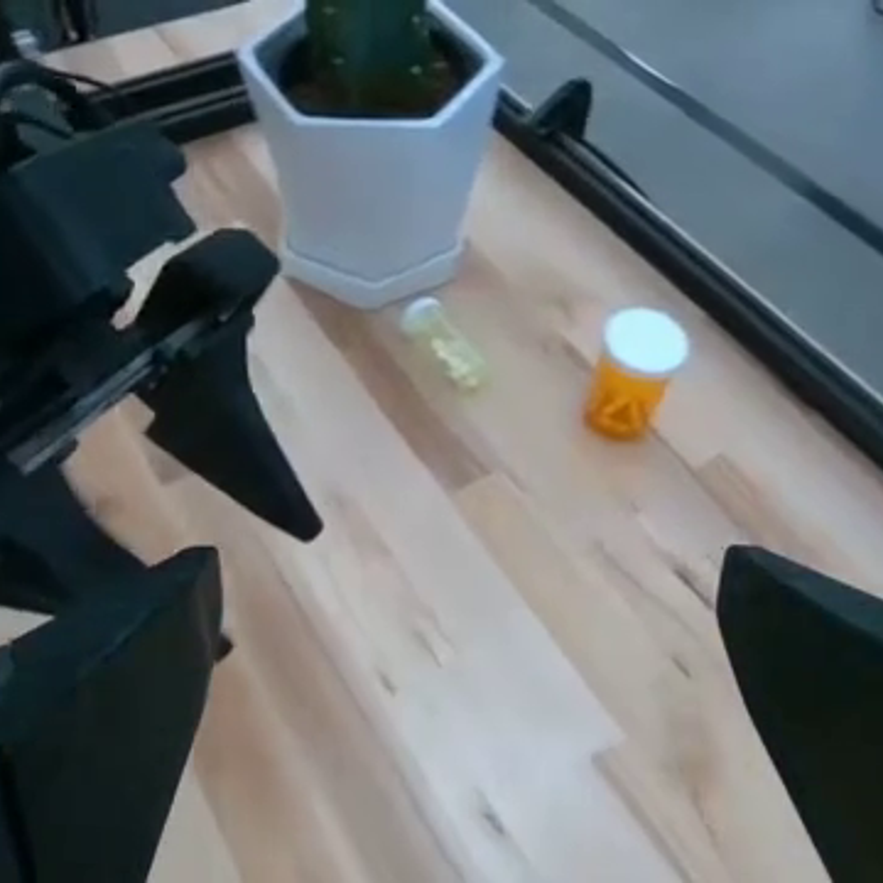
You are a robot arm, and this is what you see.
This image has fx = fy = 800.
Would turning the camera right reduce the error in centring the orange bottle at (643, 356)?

yes

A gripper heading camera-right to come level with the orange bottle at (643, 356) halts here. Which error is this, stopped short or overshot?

stopped short

